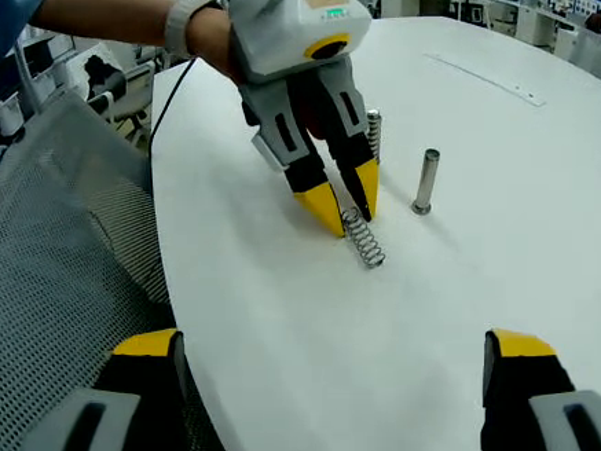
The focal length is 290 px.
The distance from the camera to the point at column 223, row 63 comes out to 17.5 cm.
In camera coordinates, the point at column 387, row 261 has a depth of 20.8 cm.
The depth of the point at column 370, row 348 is 16.8 cm.
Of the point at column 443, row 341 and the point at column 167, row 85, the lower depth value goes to the point at column 443, row 341.
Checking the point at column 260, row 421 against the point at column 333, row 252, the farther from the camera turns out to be the point at column 333, row 252.
